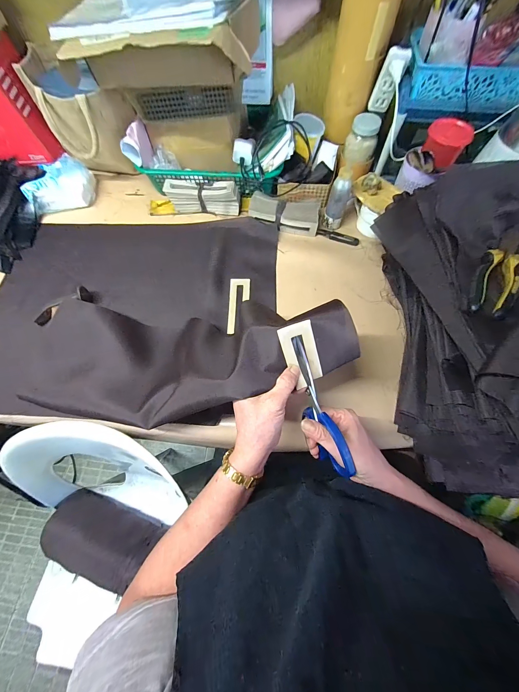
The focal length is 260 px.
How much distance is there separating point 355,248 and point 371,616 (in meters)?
0.602

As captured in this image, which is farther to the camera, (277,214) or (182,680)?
(277,214)

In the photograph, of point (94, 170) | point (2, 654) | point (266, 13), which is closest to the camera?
point (266, 13)

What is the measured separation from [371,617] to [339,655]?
0.135 ft

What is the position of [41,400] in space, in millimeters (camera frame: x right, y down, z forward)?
(-366, 91, 434)

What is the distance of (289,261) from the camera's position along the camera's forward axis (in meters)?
0.576

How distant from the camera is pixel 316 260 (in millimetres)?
578

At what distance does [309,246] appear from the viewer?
0.594 m

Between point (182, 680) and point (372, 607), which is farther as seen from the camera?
point (372, 607)

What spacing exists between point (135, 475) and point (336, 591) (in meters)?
0.721

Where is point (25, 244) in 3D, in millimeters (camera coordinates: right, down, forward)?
(-561, -244, 620)

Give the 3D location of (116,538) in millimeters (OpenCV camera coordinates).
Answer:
(-353, 477, 641)

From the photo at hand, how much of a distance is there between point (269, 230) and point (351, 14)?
39.8 cm

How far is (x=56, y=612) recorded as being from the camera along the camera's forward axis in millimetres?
642

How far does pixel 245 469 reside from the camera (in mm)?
287

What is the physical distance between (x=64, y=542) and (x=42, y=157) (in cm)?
97.5

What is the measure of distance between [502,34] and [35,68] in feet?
2.960

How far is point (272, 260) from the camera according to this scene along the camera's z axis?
57.8cm

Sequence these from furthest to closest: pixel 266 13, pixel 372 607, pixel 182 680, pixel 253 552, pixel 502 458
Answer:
pixel 266 13 > pixel 502 458 > pixel 253 552 > pixel 372 607 > pixel 182 680

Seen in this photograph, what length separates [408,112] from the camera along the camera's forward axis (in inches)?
20.90

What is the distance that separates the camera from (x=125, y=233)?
640mm

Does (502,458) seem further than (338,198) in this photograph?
No

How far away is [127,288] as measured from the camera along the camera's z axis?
1.847ft
